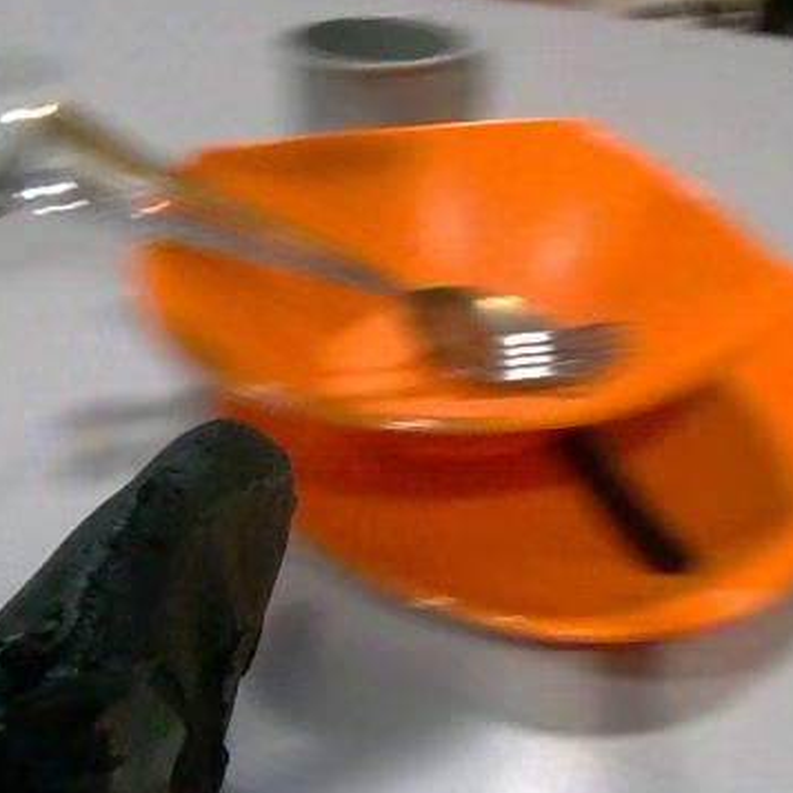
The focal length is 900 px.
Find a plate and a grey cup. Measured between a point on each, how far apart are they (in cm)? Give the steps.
Plate: pixel (703, 536), depth ≈ 24.4 cm
Grey cup: pixel (378, 72), depth ≈ 33.6 cm
Difference across the image ≈ 19.0 cm
Depth difference = 33.6 - 24.4 = 9.2 cm
Distance = √(difference across the image² + depth difference²) = √(19.0² + 9.2²) = 21.1 cm
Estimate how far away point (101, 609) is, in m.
0.06
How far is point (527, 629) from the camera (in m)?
0.20
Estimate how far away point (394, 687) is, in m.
0.21
